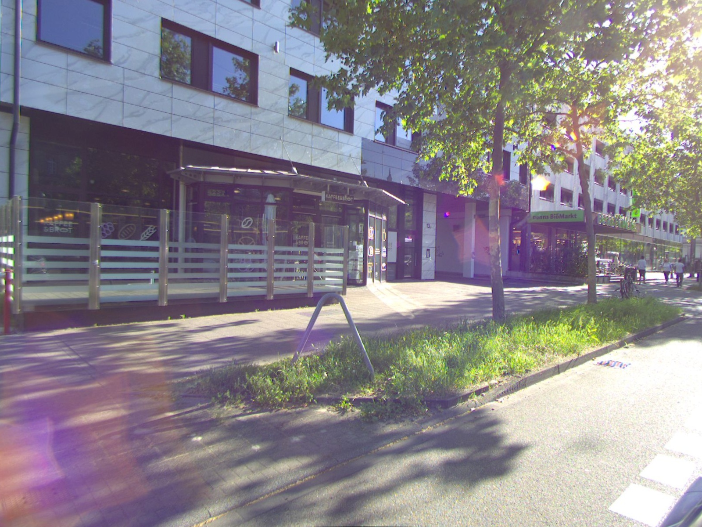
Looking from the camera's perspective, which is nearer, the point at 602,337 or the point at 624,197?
the point at 602,337

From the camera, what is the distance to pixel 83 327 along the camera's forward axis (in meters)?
7.60

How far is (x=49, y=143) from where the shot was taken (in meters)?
11.8

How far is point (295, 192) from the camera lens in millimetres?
14739

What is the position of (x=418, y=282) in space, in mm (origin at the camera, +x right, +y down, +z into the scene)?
(2909, 774, 18607)

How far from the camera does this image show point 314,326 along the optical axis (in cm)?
814

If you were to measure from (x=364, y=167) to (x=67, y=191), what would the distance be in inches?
384

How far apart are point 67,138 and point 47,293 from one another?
18.3 feet

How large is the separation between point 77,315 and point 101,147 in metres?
6.33

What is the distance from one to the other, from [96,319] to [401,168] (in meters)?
13.4

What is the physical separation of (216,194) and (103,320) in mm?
5785

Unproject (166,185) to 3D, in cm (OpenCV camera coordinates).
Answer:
(-600, -246, 1432)

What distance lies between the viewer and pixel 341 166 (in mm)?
16241

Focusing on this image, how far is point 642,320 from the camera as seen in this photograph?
9.04m

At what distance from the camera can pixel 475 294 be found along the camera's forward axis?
49.3ft

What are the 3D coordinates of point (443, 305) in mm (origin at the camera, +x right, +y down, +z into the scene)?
(2533, 1099, 11810)

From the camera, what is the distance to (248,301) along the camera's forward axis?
9988 mm

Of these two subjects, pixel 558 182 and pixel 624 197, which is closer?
pixel 558 182

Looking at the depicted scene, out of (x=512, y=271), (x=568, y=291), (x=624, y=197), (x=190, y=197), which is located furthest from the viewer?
(x=624, y=197)

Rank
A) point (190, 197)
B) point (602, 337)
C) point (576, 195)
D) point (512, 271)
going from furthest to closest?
1. point (576, 195)
2. point (512, 271)
3. point (190, 197)
4. point (602, 337)

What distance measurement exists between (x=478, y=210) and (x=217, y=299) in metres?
22.7

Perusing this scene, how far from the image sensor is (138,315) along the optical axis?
8.42m

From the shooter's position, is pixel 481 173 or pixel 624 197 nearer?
pixel 481 173
